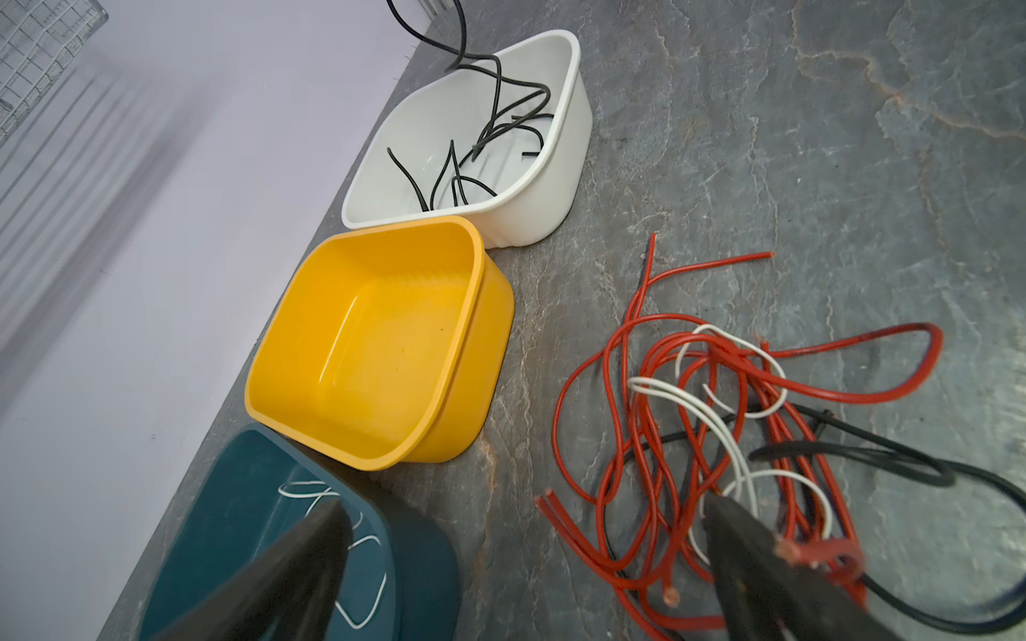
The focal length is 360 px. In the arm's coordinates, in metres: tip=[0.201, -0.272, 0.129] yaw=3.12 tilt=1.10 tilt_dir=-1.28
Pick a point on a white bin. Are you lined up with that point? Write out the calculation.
White bin: at (447, 112)
Spot straight below the gripper: (636, 536)
Gap right in the image ≈ -0.122 m
Gap up in the image ≈ 0.373 m
Image right, in the arm's axes = (cos(yaw), sin(yaw)) = (cos(3.12), sin(3.12)) = (-1.000, 0.022)
Image up, in the arm's axes = (-sin(yaw), cos(yaw)) = (-0.022, -1.000)
Move = gap right × image right + gap up × image up = -0.122 × (-1.000, 0.022) + 0.373 × (-0.022, -1.000) = (0.114, -0.376) m
Target = tip + move = (0.201, -0.272) + (0.114, -0.376) = (0.315, -0.648) m
Length of the move = √(0.114² + (-0.376)²) = 0.393 m
Lined up (within 0.02 m)? 0.393 ≥ 0.02, so no
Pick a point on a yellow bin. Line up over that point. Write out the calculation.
Yellow bin: at (382, 348)
Spot straight below the gripper: (636, 536)
Gap right in the image ≈ -0.211 m
Gap up in the image ≈ 0.150 m
Image right, in the arm's axes = (cos(yaw), sin(yaw)) = (cos(3.12), sin(3.12)) = (-1.000, 0.022)
Image up, in the arm's axes = (-sin(yaw), cos(yaw)) = (-0.022, -1.000)
Move = gap right × image right + gap up × image up = -0.211 × (-1.000, 0.022) + 0.150 × (-0.022, -1.000) = (0.208, -0.155) m
Target = tip + move = (0.201, -0.272) + (0.208, -0.155) = (0.409, -0.427) m
Length of the move = √(0.208² + (-0.155)²) = 0.259 m
Lined up before the move (within 0.02 m)? 0.259 ≥ 0.02, so no
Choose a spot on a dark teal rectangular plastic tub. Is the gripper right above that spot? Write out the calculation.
Dark teal rectangular plastic tub: at (240, 517)
Spot straight below the gripper: (636, 536)
Gap right in the image ≈ -0.327 m
Gap up in the image ≈ 0.022 m
Image right, in the arm's axes = (cos(yaw), sin(yaw)) = (cos(3.12), sin(3.12)) = (-1.000, 0.022)
Image up, in the arm's axes = (-sin(yaw), cos(yaw)) = (-0.022, -1.000)
Move = gap right × image right + gap up × image up = -0.327 × (-1.000, 0.022) + 0.022 × (-0.022, -1.000) = (0.327, -0.029) m
Target = tip + move = (0.201, -0.272) + (0.327, -0.029) = (0.528, -0.301) m
Length of the move = √(0.327² + (-0.029)²) = 0.328 m
Lined up (within 0.02 m)? 0.328 ≥ 0.02, so no
